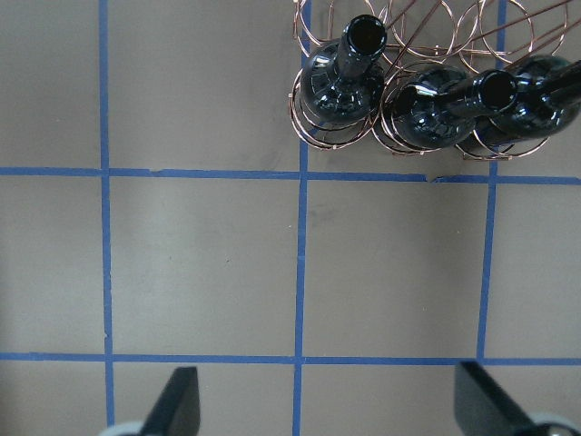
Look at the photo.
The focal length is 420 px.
[request] So which is further, the spot at pixel 426,235 or the spot at pixel 511,114?
[reply] spot at pixel 426,235
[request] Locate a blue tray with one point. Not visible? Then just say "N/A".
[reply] N/A
[request] Check whether the distance from the camera to the spot at pixel 130,58 is below 0.31 m. Reply YES or NO.
[reply] NO.
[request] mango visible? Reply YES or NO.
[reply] NO.
[request] Range to the bottles at 344,81, in metres? No need to be exact. Number only. Not visible? Then just say "N/A".
[reply] 0.33
